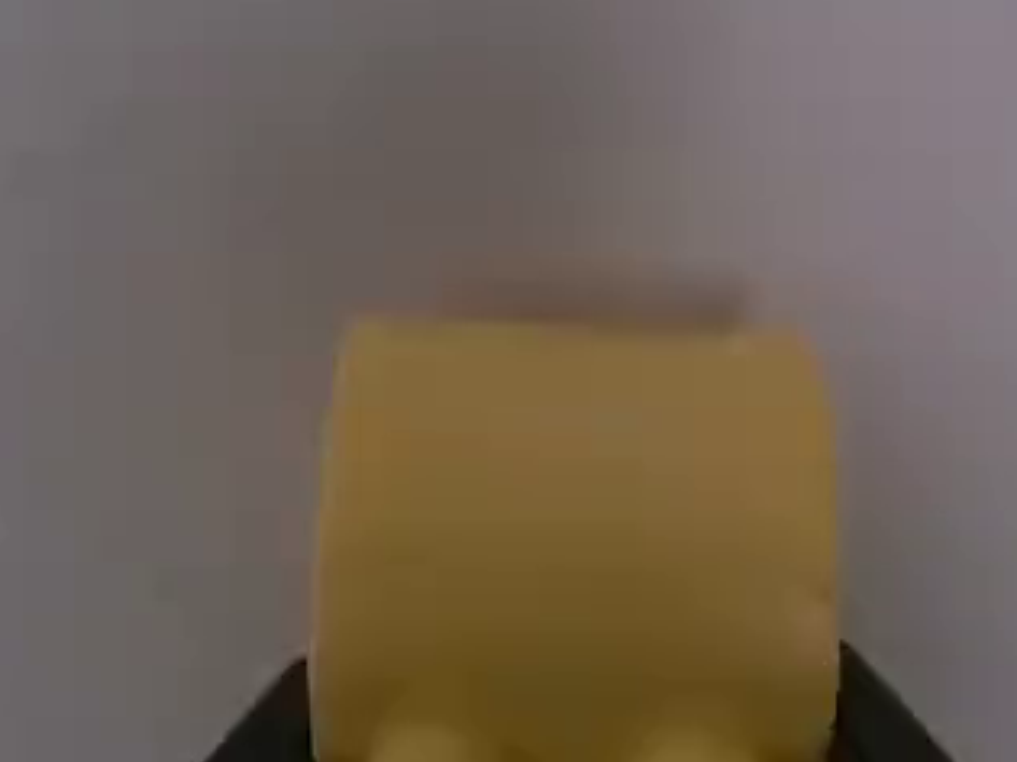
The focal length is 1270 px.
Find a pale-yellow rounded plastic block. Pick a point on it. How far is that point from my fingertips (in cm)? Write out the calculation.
Where the fingertips would meet: pixel (573, 721), depth ≈ 9.5 cm
Pale-yellow rounded plastic block: pixel (579, 637), depth ≈ 7.8 cm
Forward = object depth - fingertip depth = 7.8 - 9.5 = -1.7 cm
Right of the fingertips ≈ 0.0 cm
Down from the fingertips ≈ -1.1 cm
Straight-line distance = √(forward² + right² + down²) = √((-1.7)² + 0.0² + (-1.1)²) = 2.0 cm
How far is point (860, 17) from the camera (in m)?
0.10
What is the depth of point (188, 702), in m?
0.11
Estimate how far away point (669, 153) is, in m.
0.10
